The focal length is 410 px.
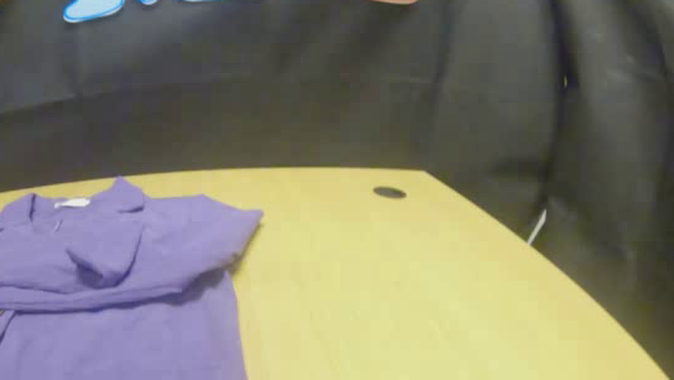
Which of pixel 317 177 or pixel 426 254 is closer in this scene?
pixel 426 254

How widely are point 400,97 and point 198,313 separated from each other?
598 mm

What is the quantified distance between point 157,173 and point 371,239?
0.413m

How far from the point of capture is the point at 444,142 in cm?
77.8

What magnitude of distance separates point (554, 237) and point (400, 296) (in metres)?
0.574

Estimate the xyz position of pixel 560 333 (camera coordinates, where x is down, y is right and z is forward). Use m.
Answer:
(0.132, 0.227, 0.319)

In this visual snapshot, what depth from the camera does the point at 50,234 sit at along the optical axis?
0.384 meters

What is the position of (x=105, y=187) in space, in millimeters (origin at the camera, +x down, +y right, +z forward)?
(-24, -369, 570)

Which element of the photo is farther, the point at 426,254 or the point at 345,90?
the point at 345,90

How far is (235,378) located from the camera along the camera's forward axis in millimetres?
223

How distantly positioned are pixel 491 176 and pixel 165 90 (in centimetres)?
64.1

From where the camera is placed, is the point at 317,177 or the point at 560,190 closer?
the point at 317,177

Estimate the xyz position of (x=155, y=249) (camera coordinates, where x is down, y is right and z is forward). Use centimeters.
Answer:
(6.1, -17.7, 35.3)

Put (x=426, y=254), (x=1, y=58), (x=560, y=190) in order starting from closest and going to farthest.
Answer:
(x=426, y=254), (x=1, y=58), (x=560, y=190)

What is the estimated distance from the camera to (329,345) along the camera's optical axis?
0.887ft

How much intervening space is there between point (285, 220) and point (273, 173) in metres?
0.197

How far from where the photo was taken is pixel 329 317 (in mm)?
305

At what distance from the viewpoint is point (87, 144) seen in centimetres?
59.7

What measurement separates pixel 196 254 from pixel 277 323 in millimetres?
115

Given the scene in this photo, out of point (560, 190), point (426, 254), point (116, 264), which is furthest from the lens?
point (560, 190)

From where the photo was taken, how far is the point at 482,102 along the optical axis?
74.7cm

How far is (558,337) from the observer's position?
0.312 m

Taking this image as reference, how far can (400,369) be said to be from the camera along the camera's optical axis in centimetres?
25.4
